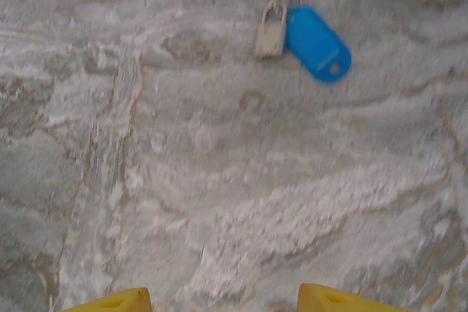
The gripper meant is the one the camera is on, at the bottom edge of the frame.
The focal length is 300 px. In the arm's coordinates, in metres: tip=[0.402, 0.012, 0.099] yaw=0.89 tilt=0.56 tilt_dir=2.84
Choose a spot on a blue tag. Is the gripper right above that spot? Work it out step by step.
Blue tag: at (318, 50)
Going straight down, the gripper lands at: (256, 258)
Offset right in the image: about 0.038 m
Offset up in the image: about 0.113 m
Image right, in the arm's axes = (cos(yaw), sin(yaw)) = (cos(0.89), sin(0.89)) = (0.629, 0.777)
Image up, in the arm's axes = (-sin(yaw), cos(yaw)) = (-0.777, 0.629)
Move = offset right * image right + offset up * image up = 0.038 * (0.629, 0.777) + 0.113 * (-0.777, 0.629) = (-0.064, 0.101) m
Target = tip + move = (0.402, 0.012) + (-0.064, 0.101) = (0.338, 0.113) m
Length of the move = sqrt((-0.064)^2 + 0.101^2) = 0.120 m
Lined up (within 0.02 m)? 0.120 >= 0.02, so no
